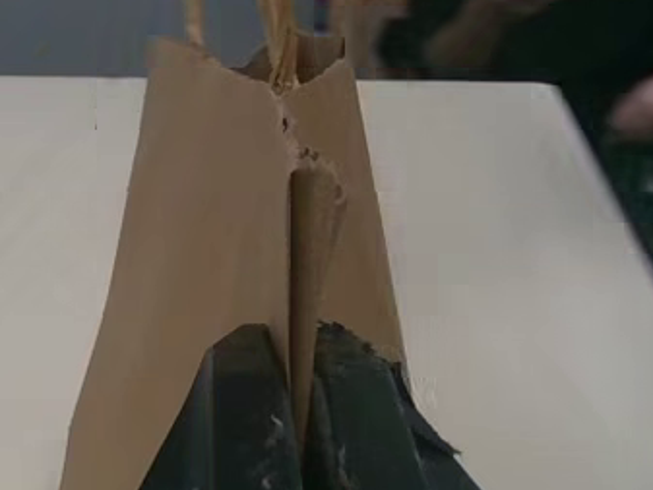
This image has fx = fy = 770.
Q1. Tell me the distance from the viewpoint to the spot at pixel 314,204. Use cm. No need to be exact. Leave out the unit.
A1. 8

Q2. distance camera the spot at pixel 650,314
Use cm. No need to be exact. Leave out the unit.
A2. 39

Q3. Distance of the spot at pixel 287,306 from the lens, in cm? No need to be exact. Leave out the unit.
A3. 8

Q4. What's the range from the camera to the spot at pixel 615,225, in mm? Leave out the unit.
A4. 477

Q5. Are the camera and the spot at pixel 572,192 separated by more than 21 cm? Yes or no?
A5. yes

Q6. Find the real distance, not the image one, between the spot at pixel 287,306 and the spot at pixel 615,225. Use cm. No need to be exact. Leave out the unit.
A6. 43

